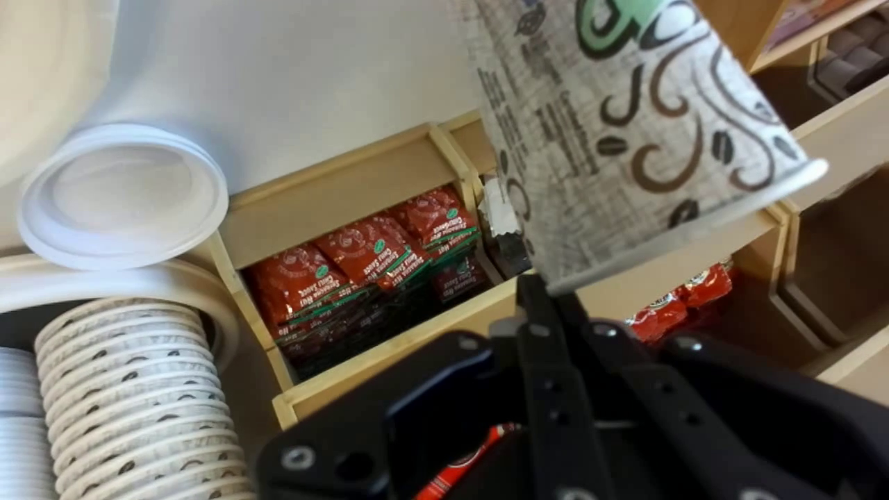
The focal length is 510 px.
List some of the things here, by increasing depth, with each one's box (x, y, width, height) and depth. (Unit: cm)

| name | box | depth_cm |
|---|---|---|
| white plastic lid | [0, 0, 118, 185] | 19.2 |
| white cup stack | [0, 347, 58, 153] | 26.3 |
| white plastic lid | [17, 124, 211, 146] | 26.5 |
| white cup stack | [35, 298, 221, 202] | 26.7 |
| red sauce packet | [247, 244, 103, 81] | 30.8 |
| red sauce packet | [315, 214, 113, 76] | 31.6 |
| wooden organizer box | [210, 124, 266, 266] | 31.7 |
| wooden organizer box | [274, 112, 546, 316] | 32.0 |
| red sauce packet | [390, 186, 87, 62] | 33.0 |
| red sauce packet | [625, 293, 63, 50] | 33.4 |
| red sauce packet | [428, 232, 52, 30] | 33.9 |
| red sauce packet | [677, 264, 55, 44] | 34.8 |
| red sauce packet | [431, 256, 57, 46] | 35.9 |

